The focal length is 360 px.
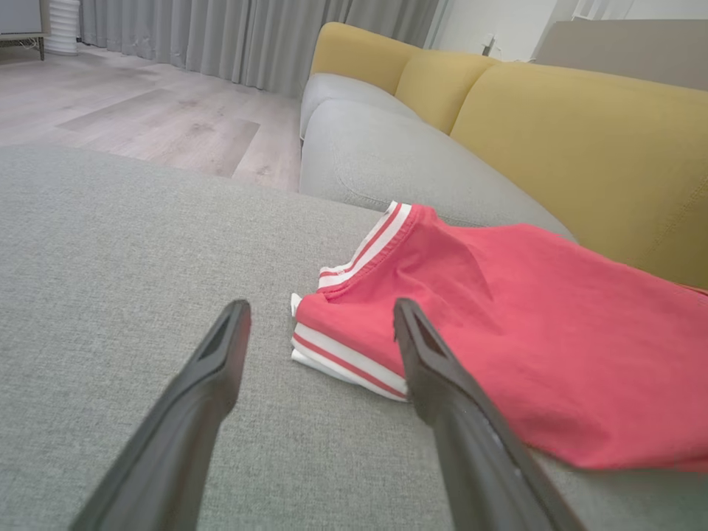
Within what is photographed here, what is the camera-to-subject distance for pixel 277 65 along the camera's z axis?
3.368 metres

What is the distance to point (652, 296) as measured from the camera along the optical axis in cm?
31.2

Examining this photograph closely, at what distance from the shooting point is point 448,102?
172.1cm

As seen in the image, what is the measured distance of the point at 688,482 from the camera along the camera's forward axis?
23.4cm

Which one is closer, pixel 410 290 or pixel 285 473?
pixel 285 473

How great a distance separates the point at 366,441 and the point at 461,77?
1837 mm

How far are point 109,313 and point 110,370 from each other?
0.042m

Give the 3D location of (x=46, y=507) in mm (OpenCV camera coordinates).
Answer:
(-119, 94, 120)

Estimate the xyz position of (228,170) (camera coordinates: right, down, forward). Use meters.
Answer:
(-0.513, -0.390, 1.457)

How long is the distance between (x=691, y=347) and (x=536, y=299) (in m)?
0.107

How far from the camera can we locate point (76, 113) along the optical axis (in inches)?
59.51

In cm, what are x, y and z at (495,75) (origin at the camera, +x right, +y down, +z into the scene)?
(53.2, -71.5, 142.2)

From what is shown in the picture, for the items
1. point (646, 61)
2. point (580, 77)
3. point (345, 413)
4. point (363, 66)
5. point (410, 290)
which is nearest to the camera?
point (345, 413)

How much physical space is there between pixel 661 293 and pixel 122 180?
0.499 m

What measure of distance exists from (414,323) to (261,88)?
3.823 m

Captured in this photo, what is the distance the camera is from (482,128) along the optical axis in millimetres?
1404

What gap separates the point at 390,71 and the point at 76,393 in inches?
113.92

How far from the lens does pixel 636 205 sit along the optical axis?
2.453ft

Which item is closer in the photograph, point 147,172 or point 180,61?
point 147,172

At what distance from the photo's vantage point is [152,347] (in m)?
0.187

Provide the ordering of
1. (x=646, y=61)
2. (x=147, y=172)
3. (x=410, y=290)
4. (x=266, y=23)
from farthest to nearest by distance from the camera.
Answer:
1. (x=266, y=23)
2. (x=646, y=61)
3. (x=147, y=172)
4. (x=410, y=290)

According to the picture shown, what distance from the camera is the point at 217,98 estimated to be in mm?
2545
